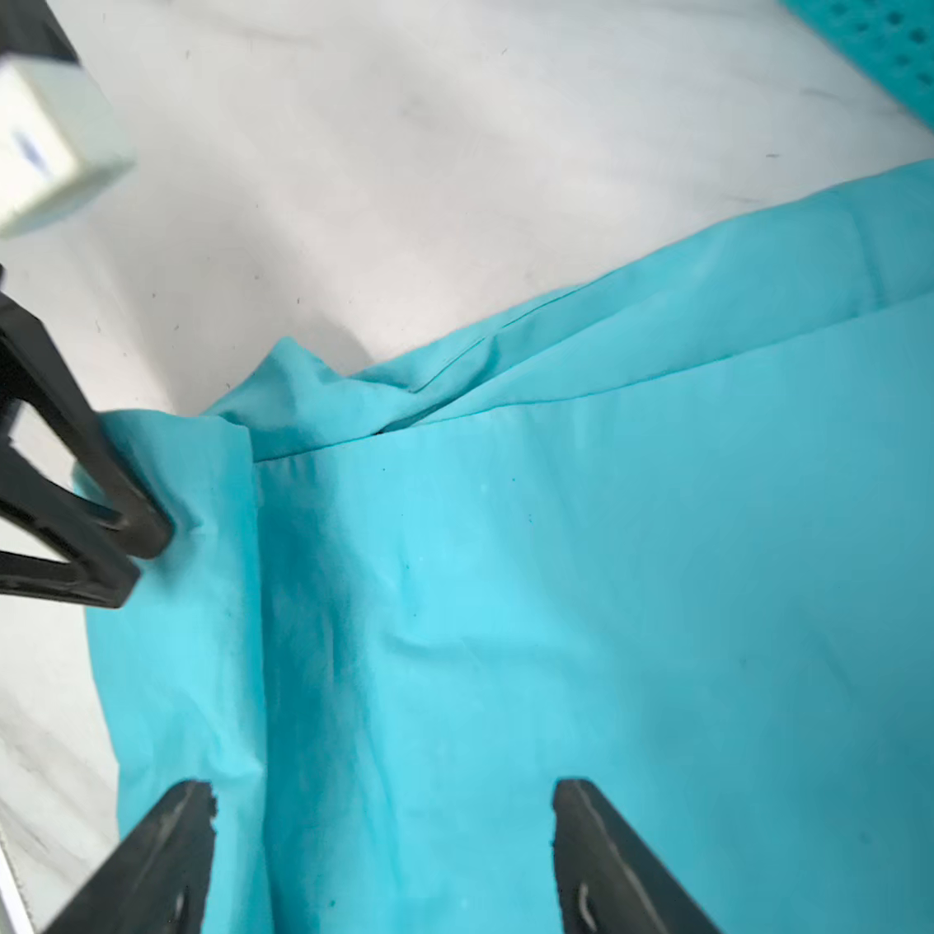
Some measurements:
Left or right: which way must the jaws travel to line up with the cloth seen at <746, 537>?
right
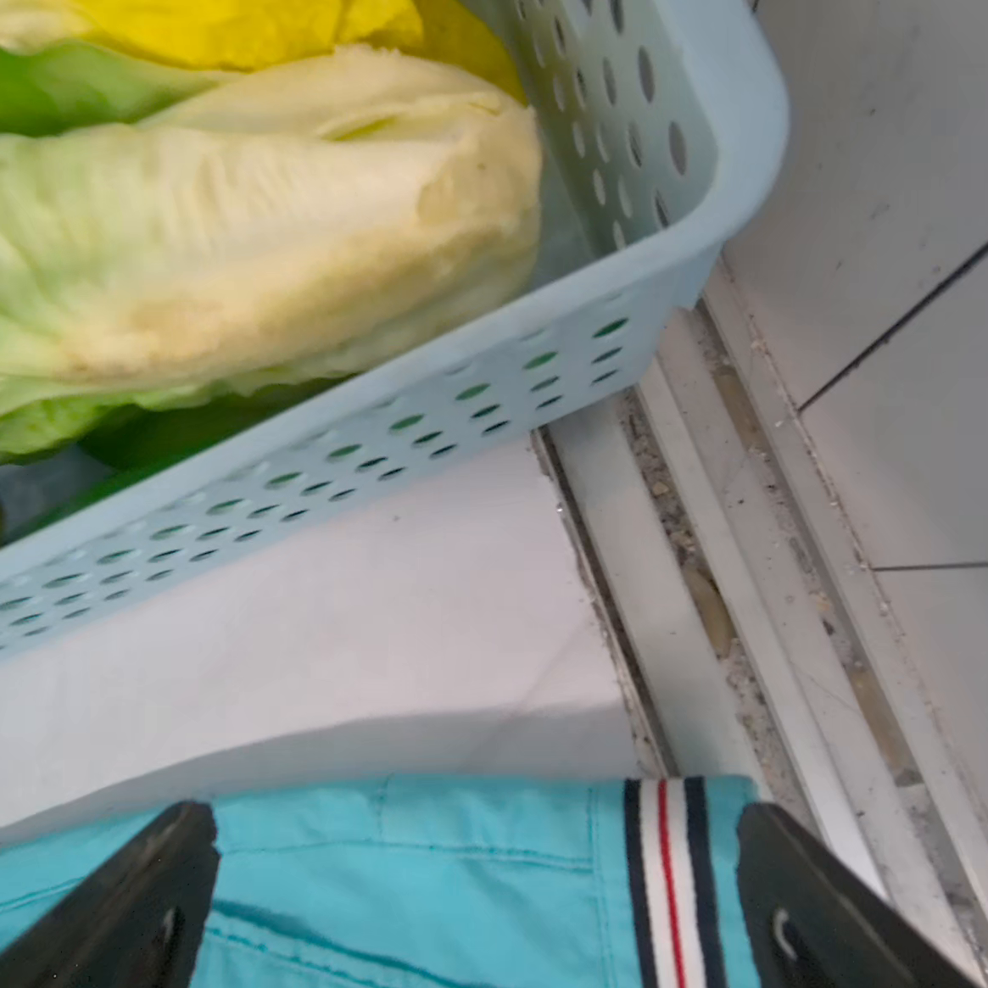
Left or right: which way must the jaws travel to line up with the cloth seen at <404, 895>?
left
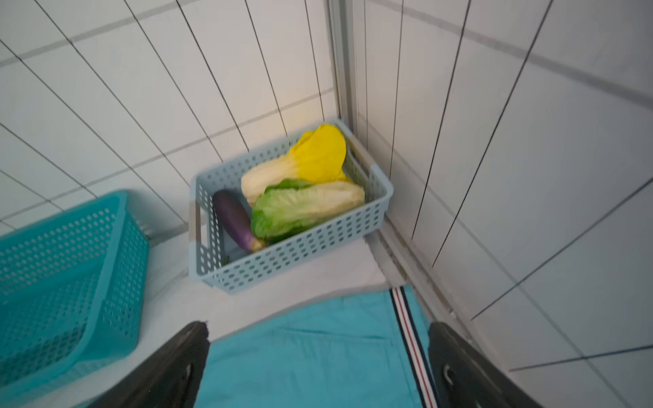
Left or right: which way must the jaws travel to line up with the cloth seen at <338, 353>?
right
